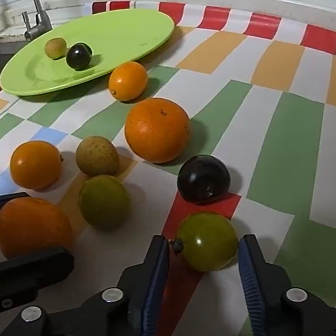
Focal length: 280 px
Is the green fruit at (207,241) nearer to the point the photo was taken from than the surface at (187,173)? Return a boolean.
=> True
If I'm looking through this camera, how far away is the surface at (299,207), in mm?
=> 139 mm
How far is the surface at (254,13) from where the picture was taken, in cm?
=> 29.8 cm
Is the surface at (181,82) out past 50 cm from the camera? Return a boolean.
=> False
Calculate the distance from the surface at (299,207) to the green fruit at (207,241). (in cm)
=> 6.2 cm
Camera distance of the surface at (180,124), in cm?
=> 15.8 cm
